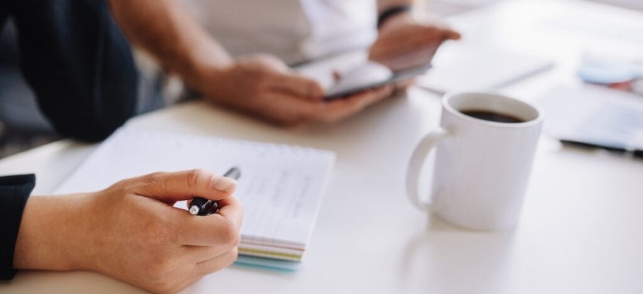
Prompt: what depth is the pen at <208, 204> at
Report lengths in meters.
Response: 0.666 m

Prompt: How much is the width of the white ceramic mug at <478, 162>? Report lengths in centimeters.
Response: 9.3 cm

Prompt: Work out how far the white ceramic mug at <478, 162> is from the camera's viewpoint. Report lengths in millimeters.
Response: 726 mm

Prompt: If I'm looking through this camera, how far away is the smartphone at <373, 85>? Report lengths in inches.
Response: 36.3 in

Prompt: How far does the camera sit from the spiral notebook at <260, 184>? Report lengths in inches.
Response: 30.8 in

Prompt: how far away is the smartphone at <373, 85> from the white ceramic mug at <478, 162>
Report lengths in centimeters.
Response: 22.3 cm

